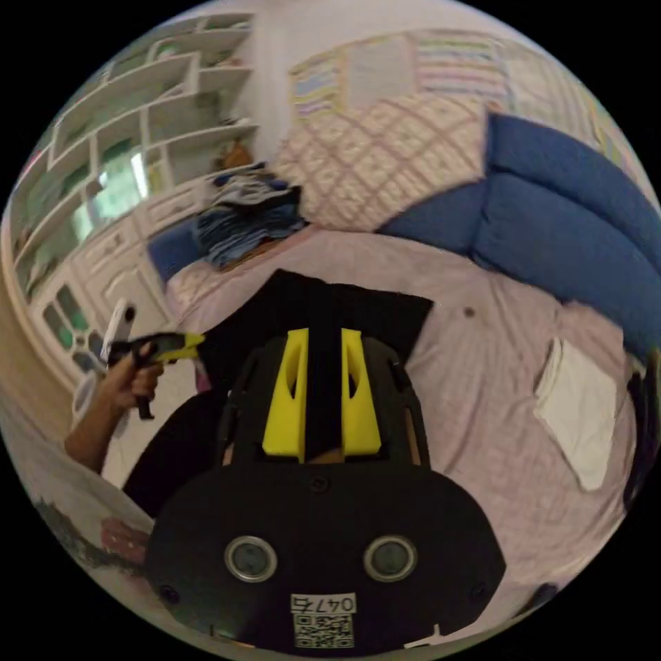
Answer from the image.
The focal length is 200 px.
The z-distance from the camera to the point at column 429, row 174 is 69.0 cm.
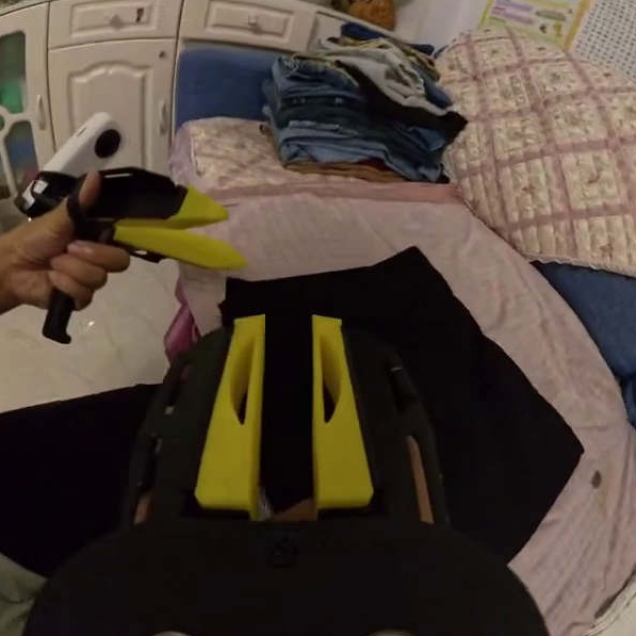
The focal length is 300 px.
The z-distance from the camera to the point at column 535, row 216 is 89.3 cm.
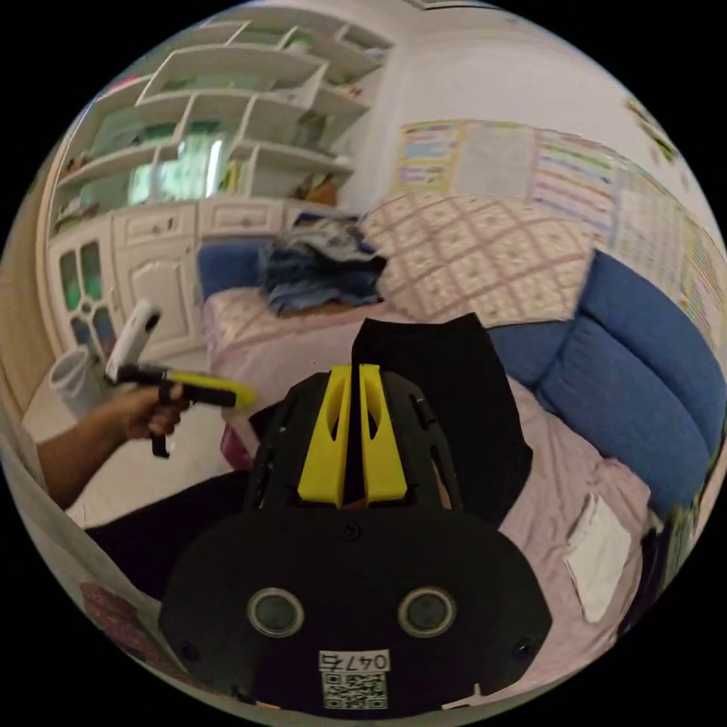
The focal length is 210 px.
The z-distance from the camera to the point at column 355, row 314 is 124.0 cm.
